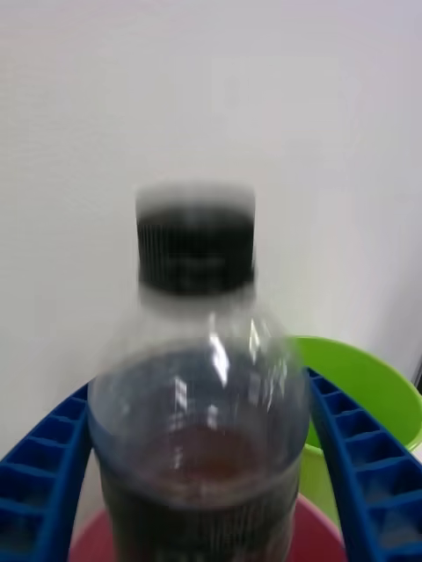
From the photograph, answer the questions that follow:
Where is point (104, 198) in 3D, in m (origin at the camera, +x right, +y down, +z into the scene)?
(-0.063, -0.050, 0.204)

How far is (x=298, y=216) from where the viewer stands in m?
0.36

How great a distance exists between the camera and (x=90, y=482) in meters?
0.28

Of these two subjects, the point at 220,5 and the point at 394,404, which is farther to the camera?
the point at 394,404

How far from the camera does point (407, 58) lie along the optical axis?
41.8 cm

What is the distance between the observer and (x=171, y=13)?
0.20 metres

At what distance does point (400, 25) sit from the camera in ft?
1.25

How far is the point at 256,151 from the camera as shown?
28.2 cm

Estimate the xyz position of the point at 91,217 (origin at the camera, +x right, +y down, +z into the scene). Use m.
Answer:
(-0.069, -0.039, 0.203)

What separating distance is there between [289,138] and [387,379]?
0.828 ft

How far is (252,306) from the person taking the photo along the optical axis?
0.34 metres

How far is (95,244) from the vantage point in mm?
210

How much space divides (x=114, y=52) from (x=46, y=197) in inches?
3.37

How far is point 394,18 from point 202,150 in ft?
1.01

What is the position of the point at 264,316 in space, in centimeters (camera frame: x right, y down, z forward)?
(5.7, 3.6, 36.4)

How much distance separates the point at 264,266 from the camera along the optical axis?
0.34 metres

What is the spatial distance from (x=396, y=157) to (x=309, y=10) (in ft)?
0.93

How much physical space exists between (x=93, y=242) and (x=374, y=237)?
44.9cm

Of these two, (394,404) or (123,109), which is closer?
(123,109)

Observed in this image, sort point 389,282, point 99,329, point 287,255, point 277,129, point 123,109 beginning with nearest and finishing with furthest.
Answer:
point 123,109
point 99,329
point 277,129
point 287,255
point 389,282

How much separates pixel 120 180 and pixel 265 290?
19.8cm

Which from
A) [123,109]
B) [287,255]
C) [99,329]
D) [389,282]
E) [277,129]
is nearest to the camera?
[123,109]

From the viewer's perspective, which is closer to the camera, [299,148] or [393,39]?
[299,148]
